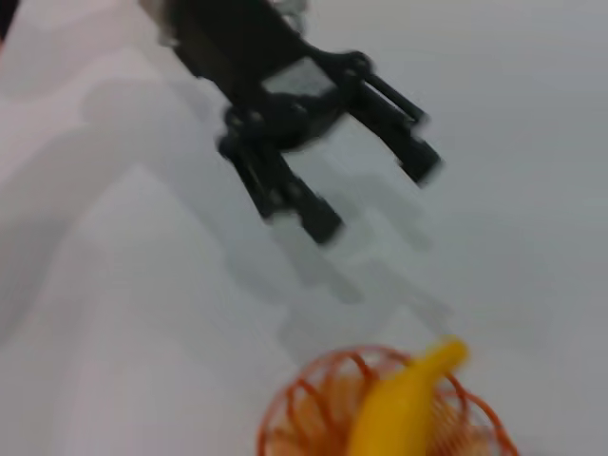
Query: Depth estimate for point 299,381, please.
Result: 0.290 metres
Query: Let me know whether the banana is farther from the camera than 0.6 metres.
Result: no
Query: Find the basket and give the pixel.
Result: 295,409
